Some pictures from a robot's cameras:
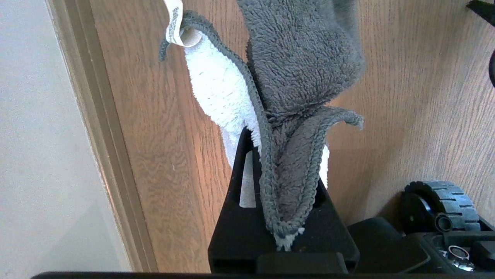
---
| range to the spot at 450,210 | 15.4 in. |
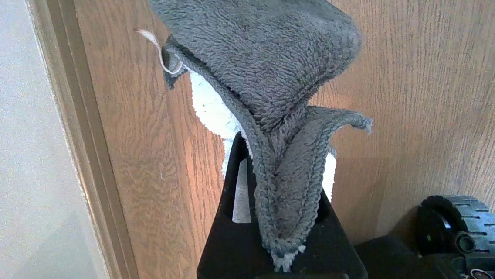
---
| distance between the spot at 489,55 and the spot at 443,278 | 13.0 in. |
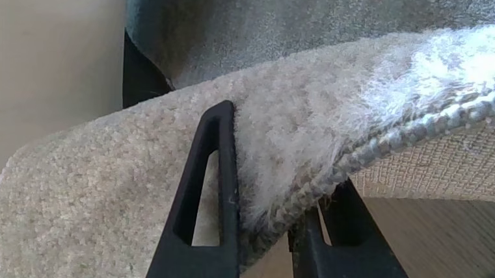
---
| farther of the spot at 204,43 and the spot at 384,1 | The spot at 204,43. |
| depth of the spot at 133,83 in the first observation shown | 17.6 in. |
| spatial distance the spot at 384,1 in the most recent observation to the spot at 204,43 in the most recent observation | 9.8 in. |
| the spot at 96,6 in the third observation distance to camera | 10.1 in. |
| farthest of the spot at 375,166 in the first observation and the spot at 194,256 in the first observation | The spot at 194,256 in the first observation. |
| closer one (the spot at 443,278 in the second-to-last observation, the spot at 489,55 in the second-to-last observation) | The spot at 443,278 in the second-to-last observation. |
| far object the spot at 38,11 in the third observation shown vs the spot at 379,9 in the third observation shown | The spot at 379,9 in the third observation shown. |
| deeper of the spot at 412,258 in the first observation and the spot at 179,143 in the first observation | The spot at 179,143 in the first observation. |
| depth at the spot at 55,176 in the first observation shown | 14.2 in. |
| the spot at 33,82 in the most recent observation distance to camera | 10.4 in. |
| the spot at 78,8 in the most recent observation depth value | 9.8 in. |
